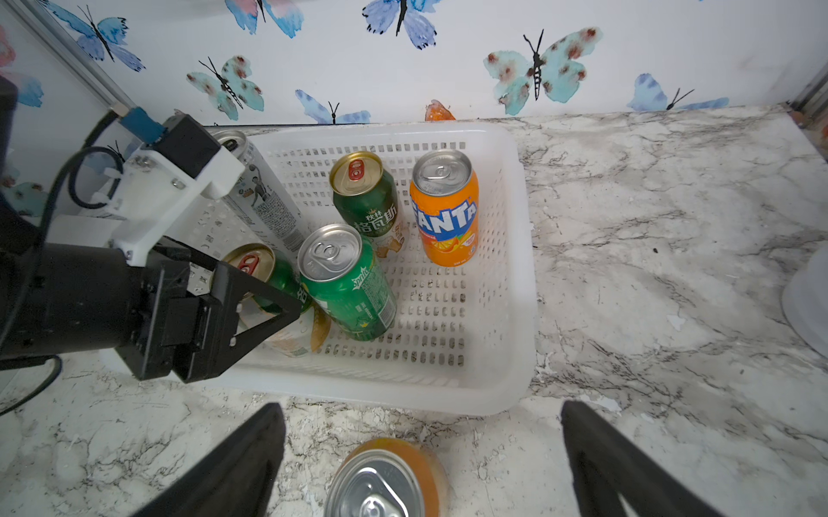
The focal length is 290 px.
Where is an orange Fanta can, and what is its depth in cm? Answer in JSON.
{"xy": [444, 182], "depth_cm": 25.0}
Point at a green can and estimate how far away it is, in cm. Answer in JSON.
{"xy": [343, 277], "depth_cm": 21.8}
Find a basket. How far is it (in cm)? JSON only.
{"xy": [453, 361], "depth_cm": 28.4}
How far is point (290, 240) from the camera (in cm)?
34.6
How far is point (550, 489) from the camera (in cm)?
23.1
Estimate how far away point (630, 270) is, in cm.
31.1
